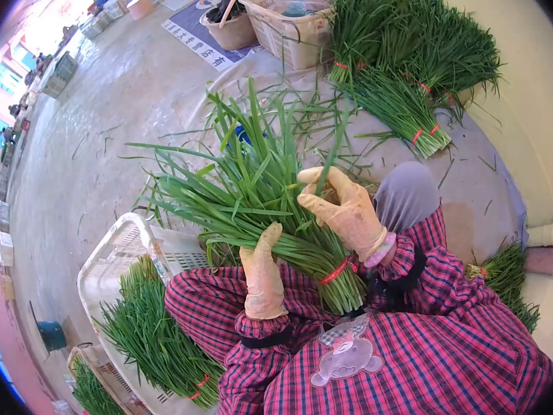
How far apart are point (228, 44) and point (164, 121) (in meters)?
0.577

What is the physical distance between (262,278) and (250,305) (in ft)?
0.154

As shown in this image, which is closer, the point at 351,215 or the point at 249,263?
the point at 351,215

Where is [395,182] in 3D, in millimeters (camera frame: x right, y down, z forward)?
(205, -43, 325)

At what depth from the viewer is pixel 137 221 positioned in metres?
0.446

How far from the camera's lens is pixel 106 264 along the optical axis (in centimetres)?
54.2

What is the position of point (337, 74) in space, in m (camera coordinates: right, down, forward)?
(0.275, -0.596, 0.793)

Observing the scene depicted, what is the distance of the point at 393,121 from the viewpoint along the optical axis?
73.0 centimetres

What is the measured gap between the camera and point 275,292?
28.7 cm

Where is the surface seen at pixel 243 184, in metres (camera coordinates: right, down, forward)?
(-0.045, -0.031, 0.289)

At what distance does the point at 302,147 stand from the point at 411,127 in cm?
46.3

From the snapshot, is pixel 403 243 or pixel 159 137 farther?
pixel 159 137

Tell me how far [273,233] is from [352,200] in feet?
0.387

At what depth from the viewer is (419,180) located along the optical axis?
0.294 metres

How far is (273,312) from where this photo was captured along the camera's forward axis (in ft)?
0.918

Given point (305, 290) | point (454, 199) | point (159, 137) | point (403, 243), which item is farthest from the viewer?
point (159, 137)

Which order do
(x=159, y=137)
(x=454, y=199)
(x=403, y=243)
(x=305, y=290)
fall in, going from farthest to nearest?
(x=159, y=137), (x=454, y=199), (x=305, y=290), (x=403, y=243)

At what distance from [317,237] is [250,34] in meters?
1.139

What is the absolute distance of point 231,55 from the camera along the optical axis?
993 mm

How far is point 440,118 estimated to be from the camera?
734 mm

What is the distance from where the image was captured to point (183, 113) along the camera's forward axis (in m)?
0.922

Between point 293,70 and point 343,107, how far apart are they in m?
0.340
